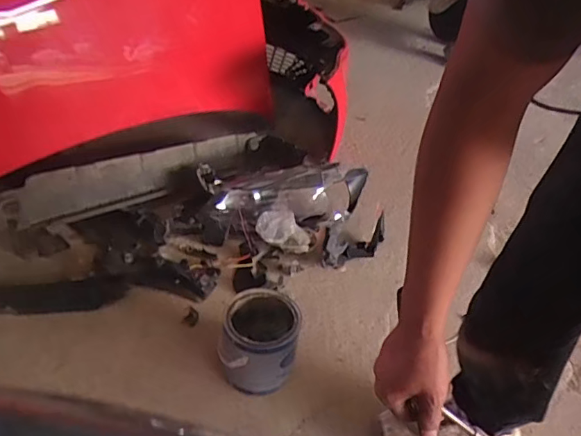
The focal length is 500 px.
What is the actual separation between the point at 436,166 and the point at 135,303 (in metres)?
0.939

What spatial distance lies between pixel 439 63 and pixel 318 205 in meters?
1.555

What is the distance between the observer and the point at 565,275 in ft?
1.756

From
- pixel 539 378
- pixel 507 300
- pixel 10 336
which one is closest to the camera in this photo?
pixel 507 300

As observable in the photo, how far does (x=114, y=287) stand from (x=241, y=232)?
1.221 feet

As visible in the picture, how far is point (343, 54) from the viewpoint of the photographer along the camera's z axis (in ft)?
5.376

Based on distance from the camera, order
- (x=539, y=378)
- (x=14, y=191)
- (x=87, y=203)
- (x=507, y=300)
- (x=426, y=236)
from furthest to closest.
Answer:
(x=87, y=203), (x=14, y=191), (x=539, y=378), (x=507, y=300), (x=426, y=236)

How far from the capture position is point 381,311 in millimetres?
1268

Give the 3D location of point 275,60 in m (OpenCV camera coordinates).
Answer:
(-0.064, -0.671, 2.131)

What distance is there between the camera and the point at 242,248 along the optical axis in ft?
4.479

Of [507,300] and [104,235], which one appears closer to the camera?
[507,300]

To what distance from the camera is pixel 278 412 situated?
1017 mm

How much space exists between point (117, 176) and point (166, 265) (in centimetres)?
30.9

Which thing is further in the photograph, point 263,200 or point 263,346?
point 263,200

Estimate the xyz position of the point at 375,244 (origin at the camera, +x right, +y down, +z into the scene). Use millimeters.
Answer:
(243, 77, 1422)

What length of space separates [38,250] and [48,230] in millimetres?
122

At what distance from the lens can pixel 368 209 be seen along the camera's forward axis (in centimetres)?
157.4

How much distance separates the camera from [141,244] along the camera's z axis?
1320mm

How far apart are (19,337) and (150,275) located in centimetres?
30.0

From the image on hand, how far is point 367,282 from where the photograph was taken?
1351mm

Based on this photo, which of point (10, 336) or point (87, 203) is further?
point (87, 203)

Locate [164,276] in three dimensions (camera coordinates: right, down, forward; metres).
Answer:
(-0.307, 0.144, 1.238)

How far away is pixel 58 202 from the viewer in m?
1.300
